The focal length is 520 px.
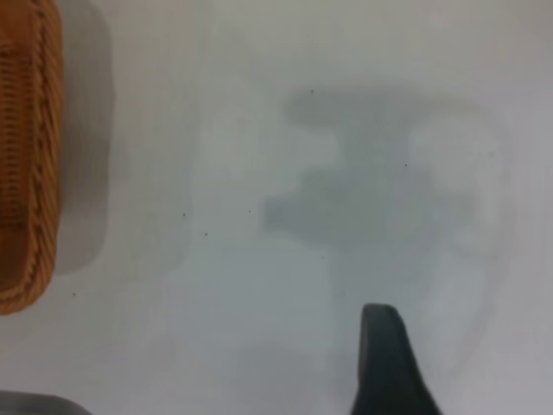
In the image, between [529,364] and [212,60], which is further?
[529,364]

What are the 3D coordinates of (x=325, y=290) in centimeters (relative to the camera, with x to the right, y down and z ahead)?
(4.1, 6.2, 40.8)

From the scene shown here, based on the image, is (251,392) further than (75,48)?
Yes

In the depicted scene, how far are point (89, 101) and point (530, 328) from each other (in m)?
0.38

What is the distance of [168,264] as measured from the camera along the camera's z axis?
15.82 inches

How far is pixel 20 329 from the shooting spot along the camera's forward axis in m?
0.41

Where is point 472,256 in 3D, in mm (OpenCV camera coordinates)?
(154, 34, 407)

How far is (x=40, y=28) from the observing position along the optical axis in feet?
0.96

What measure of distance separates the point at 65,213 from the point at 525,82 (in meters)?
0.35

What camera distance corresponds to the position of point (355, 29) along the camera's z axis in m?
0.38

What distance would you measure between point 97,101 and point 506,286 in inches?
13.34

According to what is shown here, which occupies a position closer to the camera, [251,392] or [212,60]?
[212,60]

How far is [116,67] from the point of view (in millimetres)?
380

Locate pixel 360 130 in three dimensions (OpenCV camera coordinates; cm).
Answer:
(6.6, -6.0, 39.1)

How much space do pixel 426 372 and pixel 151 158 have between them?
271 mm

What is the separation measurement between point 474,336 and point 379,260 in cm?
9.8

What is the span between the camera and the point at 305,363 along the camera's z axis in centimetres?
41.6

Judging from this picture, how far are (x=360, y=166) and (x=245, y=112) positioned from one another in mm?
95

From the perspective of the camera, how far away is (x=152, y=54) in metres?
0.38

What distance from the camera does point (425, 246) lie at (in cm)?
40.5

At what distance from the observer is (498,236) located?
405 millimetres
